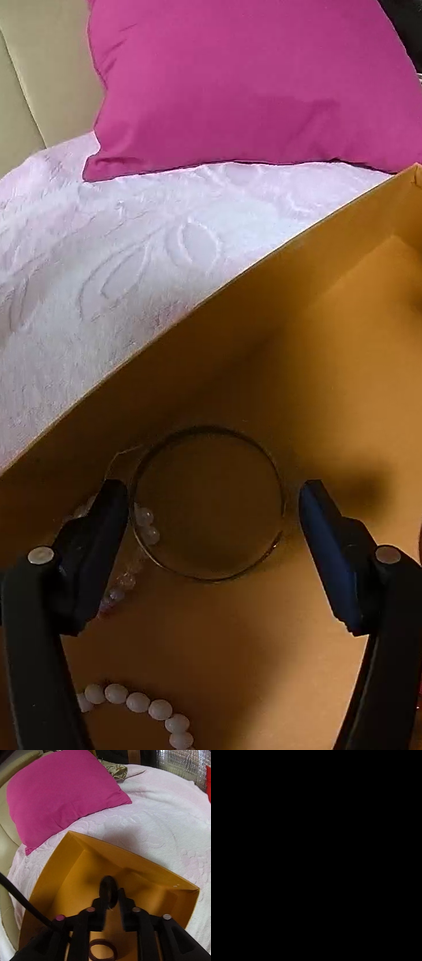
does the camera sit more than 10 inches from the blanket located at (167, 831)
(Y/N)

N.

does the camera sit more than 17 inches from the magenta pillow located at (61, 798)
(Y/N)

N.

does the camera sit more than 3 inches from the open yellow cardboard box located at (71, 866)
(Y/N)

Y.

does the camera sit more than 6 inches from point (37, 808)
(Y/N)

Y.

does the camera sit more than 3.7 inches from point (66, 798)
(Y/N)

Y.

does the camera sit more than 2 inches from point (111, 945)
(Y/N)

Y.

Depth estimate for point (71, 853), please. A rough figure will do.

Approximately 7 inches.

What is the distance between the camera and point (82, 870)? A rough figure will do.

Approximately 7 inches.

